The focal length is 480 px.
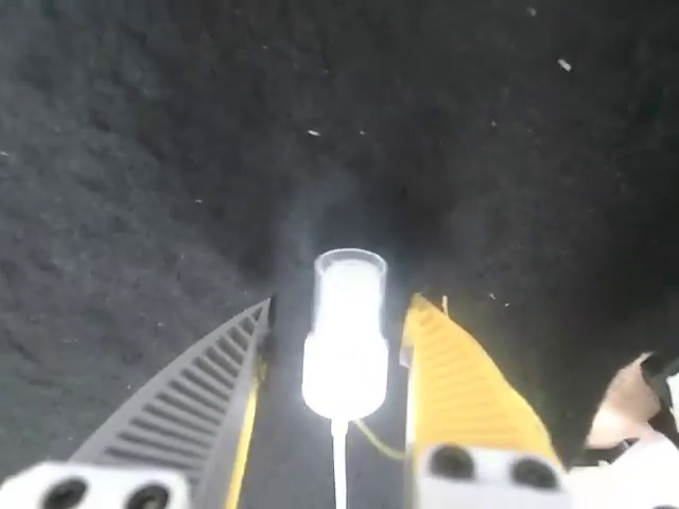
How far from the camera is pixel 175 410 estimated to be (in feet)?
0.30

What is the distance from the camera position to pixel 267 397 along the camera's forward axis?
0.17 m

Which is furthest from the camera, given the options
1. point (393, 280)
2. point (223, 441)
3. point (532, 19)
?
point (393, 280)

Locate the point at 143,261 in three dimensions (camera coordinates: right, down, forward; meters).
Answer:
(-0.056, 0.004, 0.146)

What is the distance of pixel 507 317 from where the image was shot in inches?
5.88

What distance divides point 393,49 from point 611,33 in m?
0.05

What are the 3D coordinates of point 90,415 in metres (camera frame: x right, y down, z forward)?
(-0.085, 0.059, 0.173)

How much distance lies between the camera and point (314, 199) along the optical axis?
13.6 cm

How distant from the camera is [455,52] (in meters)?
0.12

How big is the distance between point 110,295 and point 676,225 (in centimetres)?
16.8

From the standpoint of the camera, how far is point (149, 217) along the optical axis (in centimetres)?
14.0

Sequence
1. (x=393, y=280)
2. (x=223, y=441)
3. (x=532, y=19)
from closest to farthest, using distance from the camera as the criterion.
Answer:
(x=223, y=441)
(x=532, y=19)
(x=393, y=280)

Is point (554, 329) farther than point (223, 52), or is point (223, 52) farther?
point (554, 329)

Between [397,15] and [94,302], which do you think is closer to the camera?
[397,15]

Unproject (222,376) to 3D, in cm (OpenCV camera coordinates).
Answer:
(-2.3, 2.7, 10.4)

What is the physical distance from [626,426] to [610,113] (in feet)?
0.35

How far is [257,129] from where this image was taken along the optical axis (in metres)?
0.13

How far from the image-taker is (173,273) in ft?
0.48

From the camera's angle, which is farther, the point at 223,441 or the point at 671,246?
the point at 671,246

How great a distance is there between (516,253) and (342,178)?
55 mm

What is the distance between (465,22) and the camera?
0.12 meters

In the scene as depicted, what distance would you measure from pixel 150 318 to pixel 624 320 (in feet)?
0.48

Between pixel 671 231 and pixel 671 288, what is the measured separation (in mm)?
19
